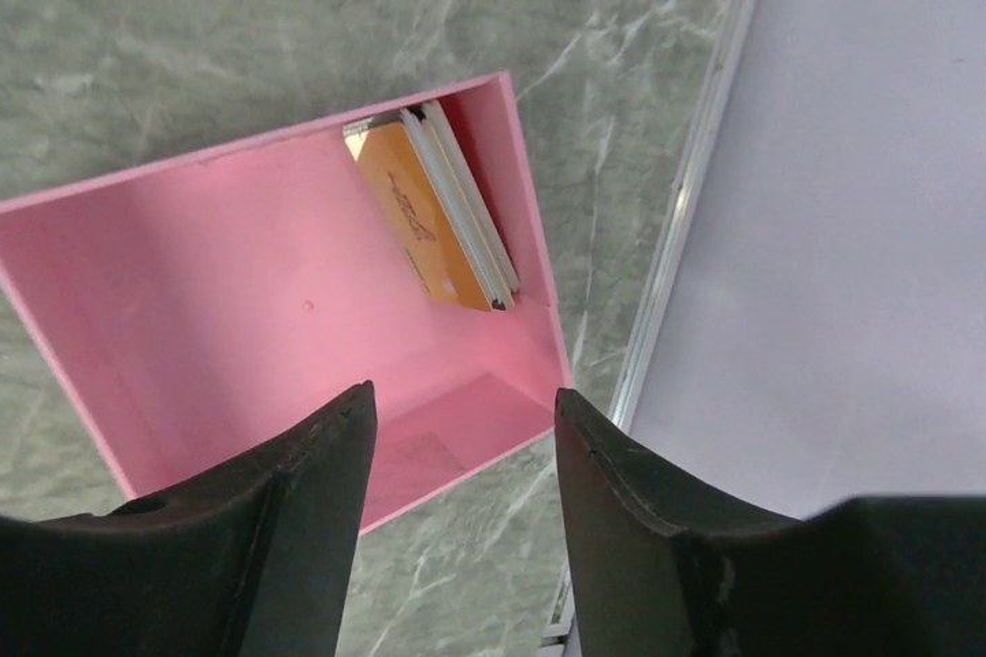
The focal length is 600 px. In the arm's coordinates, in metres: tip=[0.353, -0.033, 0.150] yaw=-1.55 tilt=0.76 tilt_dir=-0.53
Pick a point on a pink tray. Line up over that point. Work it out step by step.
Pink tray: at (206, 273)
Going straight down, the gripper lands at: (335, 298)
Gap right in the image: about -0.053 m
Gap up in the image: about 0.016 m
Image right, in the arm's axes = (cos(yaw), sin(yaw)) = (cos(-1.55), sin(-1.55)) = (0.021, -1.000)
Image up, in the arm's axes = (-sin(yaw), cos(yaw)) = (1.000, 0.021)
Move = gap right * image right + gap up * image up = -0.053 * (0.021, -1.000) + 0.016 * (1.000, 0.021) = (0.015, 0.053) m
New position = tip + move = (0.353, -0.033) + (0.015, 0.053) = (0.368, 0.020) m
Distance to move = sqrt(0.015^2 + 0.053^2) = 0.055 m
Already lined up (within 0.02 m)? 0.055 >= 0.02, so no
